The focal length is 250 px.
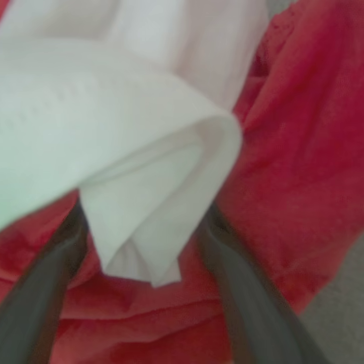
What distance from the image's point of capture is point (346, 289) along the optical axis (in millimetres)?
90

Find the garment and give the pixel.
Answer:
[323, 116]

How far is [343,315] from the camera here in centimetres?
8.7

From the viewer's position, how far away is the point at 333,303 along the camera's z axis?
89 millimetres

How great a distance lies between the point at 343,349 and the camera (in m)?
0.084
